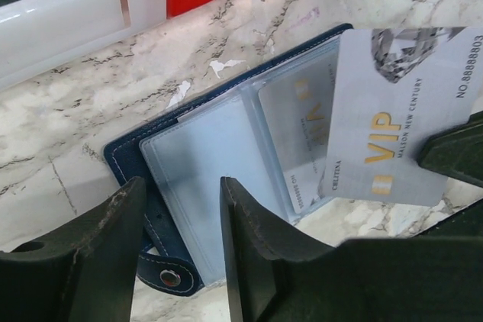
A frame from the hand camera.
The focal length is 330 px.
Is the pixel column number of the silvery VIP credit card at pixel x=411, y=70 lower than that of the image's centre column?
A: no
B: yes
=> A
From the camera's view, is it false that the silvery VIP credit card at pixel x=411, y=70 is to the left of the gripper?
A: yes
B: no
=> A
